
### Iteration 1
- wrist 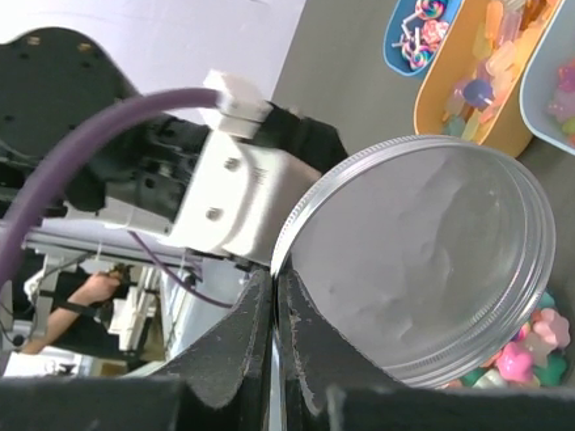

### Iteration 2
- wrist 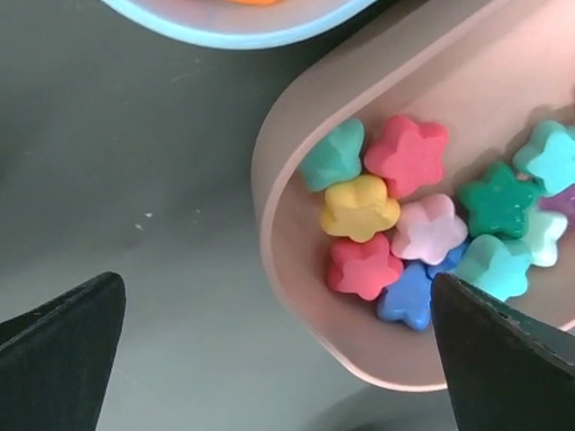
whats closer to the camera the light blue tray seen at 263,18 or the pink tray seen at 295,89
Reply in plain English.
Of the light blue tray seen at 263,18 and the pink tray seen at 295,89, the one in front from the camera's view is the light blue tray.
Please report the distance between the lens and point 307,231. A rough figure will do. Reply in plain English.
Point 307,231 sits 154 mm from the camera.
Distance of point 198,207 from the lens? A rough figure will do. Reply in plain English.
By my estimate, point 198,207 is 160 mm from the camera.
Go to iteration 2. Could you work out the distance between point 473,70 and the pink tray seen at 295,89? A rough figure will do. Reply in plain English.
The 3D distance between point 473,70 and the pink tray seen at 295,89 comes to 53 mm.
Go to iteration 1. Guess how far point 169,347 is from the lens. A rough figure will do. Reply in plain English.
Along the camera's viewing axis, point 169,347 is 1277 mm out.
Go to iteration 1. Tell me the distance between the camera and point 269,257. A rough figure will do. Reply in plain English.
The camera is separated from point 269,257 by 193 mm.
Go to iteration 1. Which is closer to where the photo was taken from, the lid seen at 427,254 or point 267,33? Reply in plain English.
Out of the lid seen at 427,254 and point 267,33, closest to the camera is the lid seen at 427,254.
